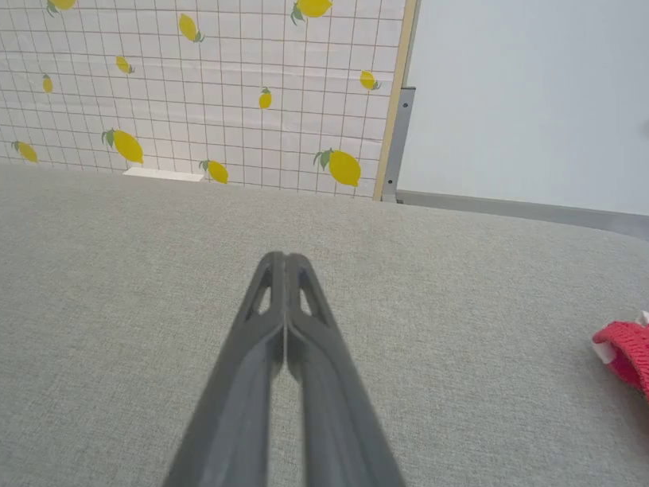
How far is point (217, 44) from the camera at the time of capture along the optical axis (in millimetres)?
840

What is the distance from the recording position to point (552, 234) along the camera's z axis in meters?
0.456

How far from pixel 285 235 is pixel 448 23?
78.0cm

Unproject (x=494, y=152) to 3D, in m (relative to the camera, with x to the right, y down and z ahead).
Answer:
(0.433, -0.235, 1.067)

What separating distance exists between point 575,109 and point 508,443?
1.001 m

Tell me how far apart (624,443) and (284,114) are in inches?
32.63

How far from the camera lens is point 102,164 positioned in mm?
1025

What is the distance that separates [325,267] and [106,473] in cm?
21.5

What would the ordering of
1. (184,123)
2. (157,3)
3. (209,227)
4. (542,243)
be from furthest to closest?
(184,123) → (157,3) → (542,243) → (209,227)

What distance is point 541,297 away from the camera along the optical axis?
35.0cm

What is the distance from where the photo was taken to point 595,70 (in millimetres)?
943

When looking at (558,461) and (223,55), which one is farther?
(223,55)

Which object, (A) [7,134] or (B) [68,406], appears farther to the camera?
(A) [7,134]

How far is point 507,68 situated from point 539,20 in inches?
4.40

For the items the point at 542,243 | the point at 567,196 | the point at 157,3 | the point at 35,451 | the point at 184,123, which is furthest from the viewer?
the point at 567,196

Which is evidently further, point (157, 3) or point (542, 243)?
point (157, 3)

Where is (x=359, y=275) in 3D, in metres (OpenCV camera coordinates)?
(0.029, 0.027, 0.344)

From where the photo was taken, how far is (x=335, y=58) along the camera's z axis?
2.748 ft

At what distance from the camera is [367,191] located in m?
0.987

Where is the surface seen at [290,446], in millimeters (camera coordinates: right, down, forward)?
(-19, 111, 220)

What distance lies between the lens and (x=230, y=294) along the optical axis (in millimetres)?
309

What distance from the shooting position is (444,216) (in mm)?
463

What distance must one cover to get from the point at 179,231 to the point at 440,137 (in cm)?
85.0
